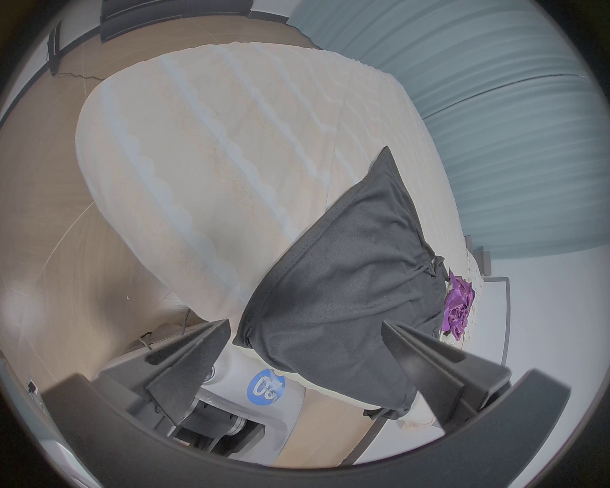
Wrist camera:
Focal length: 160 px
- What's the z-distance of the surface at <295, 181> from the camera?
a) 11.2 cm
b) 17.8 cm
c) 28.1 cm
- b
- What's the z-distance of the surface at <161, 185> from the camera?
a) 10.5 cm
b) 4.1 cm
c) 6.5 cm
d) 16.7 cm
- a
- What's the z-distance of the surface at <441, 142> from the camera?
a) 98.9 cm
b) 47.7 cm
- a
- What's the z-distance of the surface at <250, 329> from the camera?
a) 25.0 cm
b) 13.5 cm
- b
- What's the z-distance of the surface at <372, 358> from the camera?
a) 21.9 cm
b) 10.0 cm
c) 14.8 cm
- a
- What's the z-distance of the surface at <284, 218> from the camera?
a) 7.7 cm
b) 16.6 cm
- b
- Along the viewing direction, how far away is the surface at <230, 132>?
a) 7.0 cm
b) 3.5 cm
c) 1.8 cm
d) 13.9 cm
- d
- How much distance lies between the surface at <372, 358> and the surface at <161, 185>, point to point?
a) 34.3 cm
b) 126.5 cm
c) 65.9 cm
d) 242.8 cm
- a
